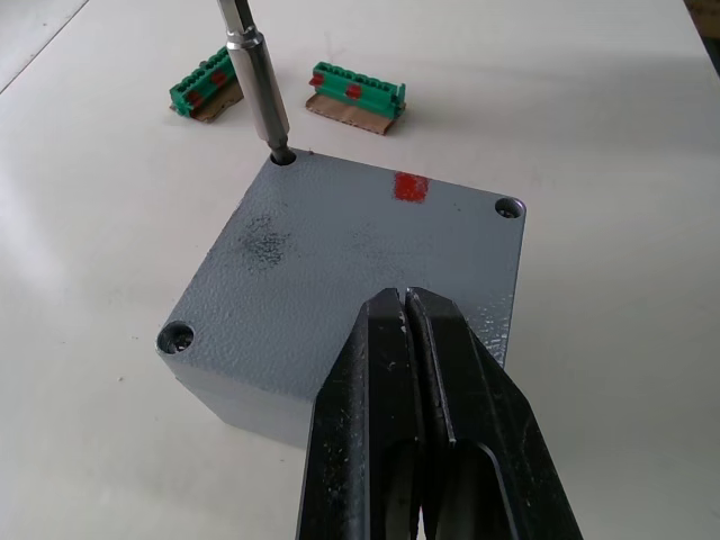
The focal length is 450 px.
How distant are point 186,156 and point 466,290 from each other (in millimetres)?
162

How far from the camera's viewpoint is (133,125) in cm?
22.4

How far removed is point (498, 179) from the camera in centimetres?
20.9

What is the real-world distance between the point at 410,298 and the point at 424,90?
0.181 meters

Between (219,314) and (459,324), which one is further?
(219,314)

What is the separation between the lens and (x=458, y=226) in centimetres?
12.3

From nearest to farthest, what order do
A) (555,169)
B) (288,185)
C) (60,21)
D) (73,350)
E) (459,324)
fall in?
(459,324), (288,185), (73,350), (555,169), (60,21)

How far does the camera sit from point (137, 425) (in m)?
0.145

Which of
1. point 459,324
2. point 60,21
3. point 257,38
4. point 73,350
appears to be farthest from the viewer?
point 60,21

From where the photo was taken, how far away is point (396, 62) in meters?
0.257

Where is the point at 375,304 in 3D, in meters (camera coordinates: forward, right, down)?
(0.091, 0.003, 0.007)

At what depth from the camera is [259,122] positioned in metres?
0.122

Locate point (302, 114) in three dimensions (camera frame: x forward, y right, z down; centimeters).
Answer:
(23.2, -3.1, -8.1)

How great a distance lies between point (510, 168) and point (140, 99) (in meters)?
0.196

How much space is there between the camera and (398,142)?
0.729ft

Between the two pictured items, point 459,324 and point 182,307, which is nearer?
point 459,324

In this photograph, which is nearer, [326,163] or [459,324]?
[459,324]

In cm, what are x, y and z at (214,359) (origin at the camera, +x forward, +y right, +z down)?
(10.0, -3.3, 2.0)

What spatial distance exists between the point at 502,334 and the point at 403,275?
29 mm

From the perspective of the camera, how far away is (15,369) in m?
0.155

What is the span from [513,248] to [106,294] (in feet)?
0.495

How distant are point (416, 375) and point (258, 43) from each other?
3.21 inches

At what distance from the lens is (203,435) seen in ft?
0.472
